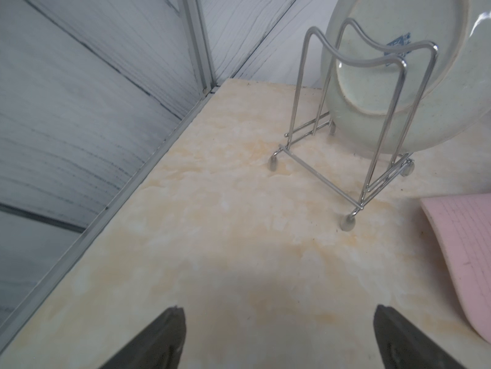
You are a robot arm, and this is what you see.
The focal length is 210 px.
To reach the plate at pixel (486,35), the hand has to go right.
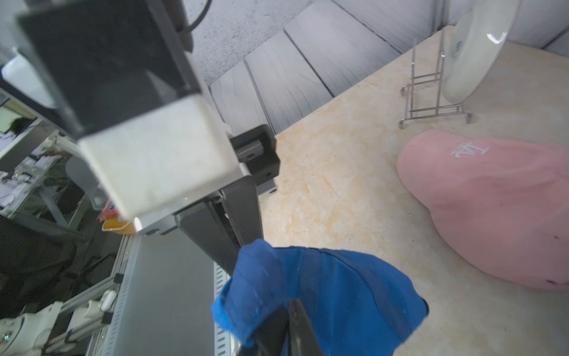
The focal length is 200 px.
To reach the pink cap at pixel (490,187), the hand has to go right.
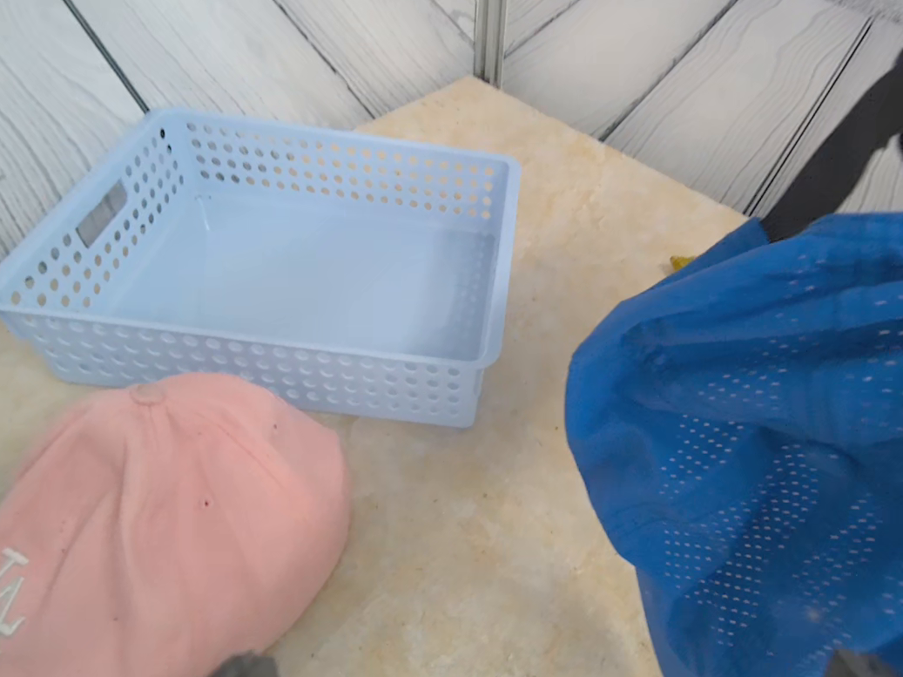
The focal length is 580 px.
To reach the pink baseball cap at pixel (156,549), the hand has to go left.
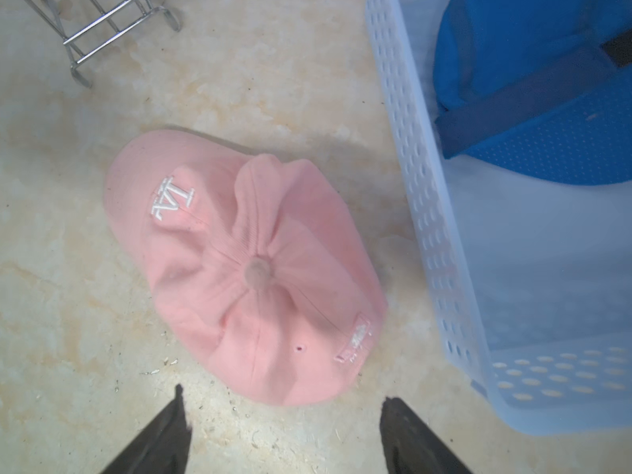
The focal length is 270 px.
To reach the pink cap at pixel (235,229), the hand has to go left.
